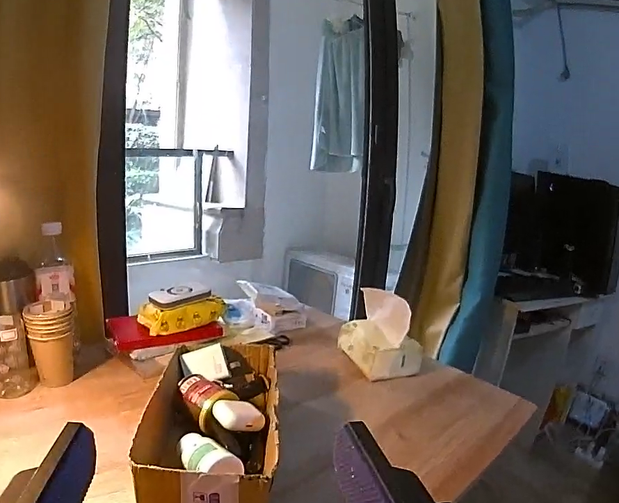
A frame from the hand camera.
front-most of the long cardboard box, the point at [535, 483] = the long cardboard box
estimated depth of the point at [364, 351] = 62.9cm
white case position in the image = [238, 415]
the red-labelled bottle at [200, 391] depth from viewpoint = 44.4cm
